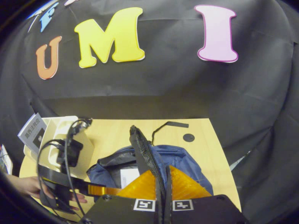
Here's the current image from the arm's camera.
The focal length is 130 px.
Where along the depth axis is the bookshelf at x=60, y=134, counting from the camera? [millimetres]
About 409 millimetres.
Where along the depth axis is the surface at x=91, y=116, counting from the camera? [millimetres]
About 748 millimetres.
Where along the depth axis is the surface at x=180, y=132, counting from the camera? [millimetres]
About 588 millimetres.
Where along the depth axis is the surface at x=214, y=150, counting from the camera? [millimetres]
About 464 millimetres.
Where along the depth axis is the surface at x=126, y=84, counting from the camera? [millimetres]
About 567 millimetres.
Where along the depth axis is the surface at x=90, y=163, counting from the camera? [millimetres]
About 475 millimetres.
